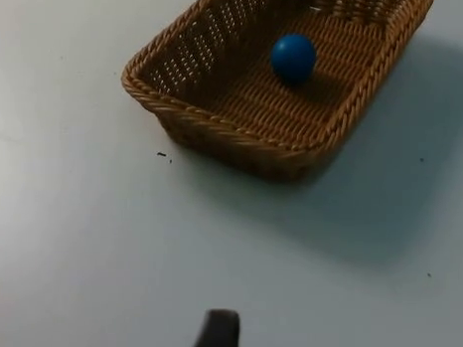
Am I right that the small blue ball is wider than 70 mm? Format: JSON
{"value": false}
